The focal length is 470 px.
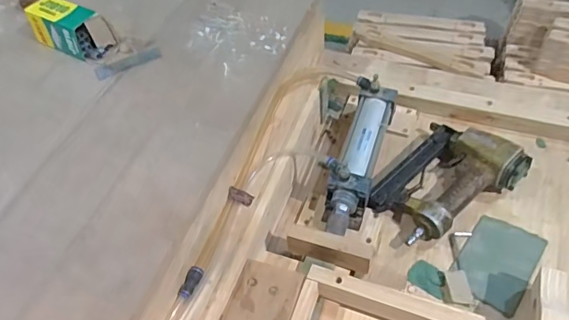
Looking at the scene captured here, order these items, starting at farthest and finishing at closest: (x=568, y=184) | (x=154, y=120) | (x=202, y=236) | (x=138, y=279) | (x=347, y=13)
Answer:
1. (x=347, y=13)
2. (x=568, y=184)
3. (x=154, y=120)
4. (x=202, y=236)
5. (x=138, y=279)

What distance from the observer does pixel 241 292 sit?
59.0cm

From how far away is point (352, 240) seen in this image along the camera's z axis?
0.632 meters

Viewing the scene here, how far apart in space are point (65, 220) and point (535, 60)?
1.718 metres

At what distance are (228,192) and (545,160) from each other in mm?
521

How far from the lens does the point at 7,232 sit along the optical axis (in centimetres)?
57.7

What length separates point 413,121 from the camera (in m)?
0.838

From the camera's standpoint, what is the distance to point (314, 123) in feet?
2.700

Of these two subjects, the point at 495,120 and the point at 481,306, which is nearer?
the point at 481,306

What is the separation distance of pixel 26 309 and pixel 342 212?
1.331 ft

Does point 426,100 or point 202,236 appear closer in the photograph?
point 202,236

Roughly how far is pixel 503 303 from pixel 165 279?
44.0 centimetres

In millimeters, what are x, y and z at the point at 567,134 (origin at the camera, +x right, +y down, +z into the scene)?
(474, -43, 786)

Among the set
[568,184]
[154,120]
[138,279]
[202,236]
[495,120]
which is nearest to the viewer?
[138,279]

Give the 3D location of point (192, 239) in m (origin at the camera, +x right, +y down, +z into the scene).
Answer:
(-0.114, 0.098, 0.583)

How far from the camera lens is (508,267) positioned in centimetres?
66.0

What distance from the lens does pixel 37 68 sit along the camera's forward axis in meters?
0.747

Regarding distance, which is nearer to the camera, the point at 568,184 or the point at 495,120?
the point at 568,184

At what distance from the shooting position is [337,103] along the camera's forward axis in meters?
0.882

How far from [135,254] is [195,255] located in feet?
0.253

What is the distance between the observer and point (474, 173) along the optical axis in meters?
0.715

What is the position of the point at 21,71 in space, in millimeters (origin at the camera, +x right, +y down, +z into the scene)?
(-418, -141, 747)

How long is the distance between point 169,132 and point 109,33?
23.4 cm
